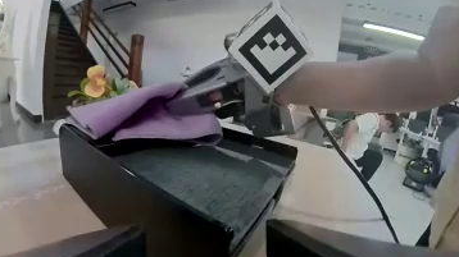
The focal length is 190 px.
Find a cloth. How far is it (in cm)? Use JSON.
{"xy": [137, 114], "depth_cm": 24.4}
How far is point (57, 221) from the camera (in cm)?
15.4
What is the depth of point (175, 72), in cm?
371.9
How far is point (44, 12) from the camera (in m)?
1.543
